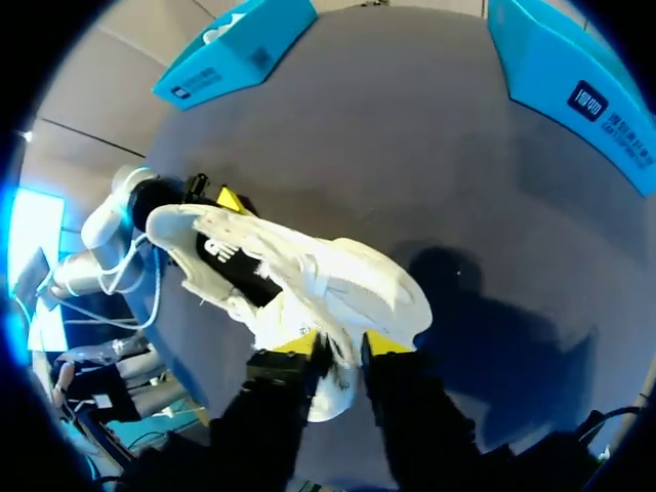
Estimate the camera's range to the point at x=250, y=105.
approx. 29.2 centimetres
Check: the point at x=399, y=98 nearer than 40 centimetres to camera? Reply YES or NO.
YES
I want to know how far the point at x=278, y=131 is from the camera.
approx. 26.1 centimetres
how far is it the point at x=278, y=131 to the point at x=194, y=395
approx. 51.2 centimetres
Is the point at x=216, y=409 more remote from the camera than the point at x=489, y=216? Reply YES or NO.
YES
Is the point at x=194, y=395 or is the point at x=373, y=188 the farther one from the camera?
the point at x=194, y=395
